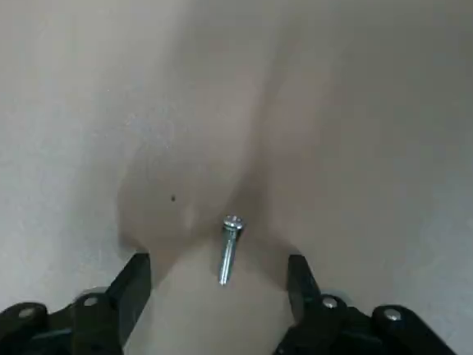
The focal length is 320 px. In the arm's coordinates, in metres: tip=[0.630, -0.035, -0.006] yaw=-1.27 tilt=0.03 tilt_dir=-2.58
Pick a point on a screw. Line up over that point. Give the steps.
Screw: pixel (229, 250)
Where the gripper would land: (220, 265)
Error right in the image ≈ 0.005 m
Error up in the image ≈ 0.011 m
Image right, in the arm's axes = (cos(yaw), sin(yaw)) = (cos(-1.27), sin(-1.27)) = (0.296, -0.955)
Image up, in the arm's axes = (-sin(yaw), cos(yaw)) = (0.955, 0.296)
Move = error right · image right + error up · image up = 0.005 · (0.296, -0.955) + 0.011 · (0.955, 0.296) = (0.012, -0.002) m
Target = tip + move = (0.630, -0.035) + (0.012, -0.002) = (0.642, -0.037) m
Length of the move = √(0.012² + (-0.002)²) = 0.012 m
Already lined up (within 0.02 m)? 0.012 < 0.02, so yes
